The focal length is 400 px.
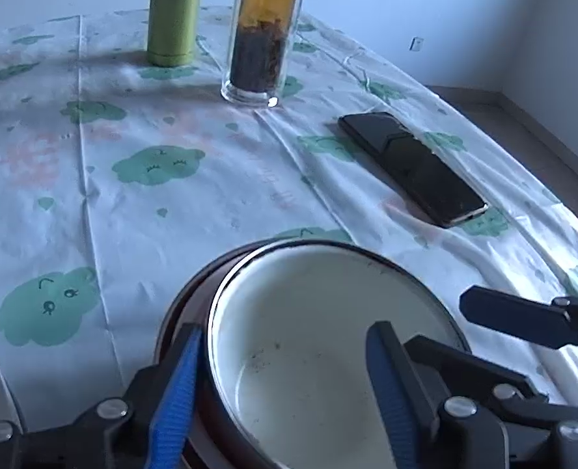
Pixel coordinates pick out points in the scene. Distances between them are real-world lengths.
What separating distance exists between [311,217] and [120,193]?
139 millimetres

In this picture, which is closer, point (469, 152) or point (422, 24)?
point (469, 152)

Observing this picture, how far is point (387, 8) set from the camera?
198.4cm

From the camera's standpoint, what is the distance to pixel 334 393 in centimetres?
16.1

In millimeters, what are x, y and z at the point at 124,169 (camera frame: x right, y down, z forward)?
(-126, -50, 284)

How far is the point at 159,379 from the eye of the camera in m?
0.09

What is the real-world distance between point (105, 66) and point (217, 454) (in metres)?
0.44

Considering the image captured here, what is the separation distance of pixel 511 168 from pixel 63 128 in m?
0.48

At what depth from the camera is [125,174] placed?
280 millimetres

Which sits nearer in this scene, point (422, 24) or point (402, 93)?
point (402, 93)

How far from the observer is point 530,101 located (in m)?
2.71

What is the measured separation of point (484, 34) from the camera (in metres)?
2.41

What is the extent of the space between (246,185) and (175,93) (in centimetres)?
15.9

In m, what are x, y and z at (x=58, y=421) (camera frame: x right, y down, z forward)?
(-0.109, 0.089, 0.150)

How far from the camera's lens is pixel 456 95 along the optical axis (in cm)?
271.7

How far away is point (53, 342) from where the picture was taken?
176mm

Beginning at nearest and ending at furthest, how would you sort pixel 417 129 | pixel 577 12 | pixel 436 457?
pixel 436 457
pixel 417 129
pixel 577 12

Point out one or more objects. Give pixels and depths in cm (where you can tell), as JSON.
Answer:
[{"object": "black phone", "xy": [409, 168], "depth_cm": 35.2}, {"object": "white enamel bowl", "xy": [315, 372], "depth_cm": 16.6}, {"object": "glass tea bottle", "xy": [267, 2]}]
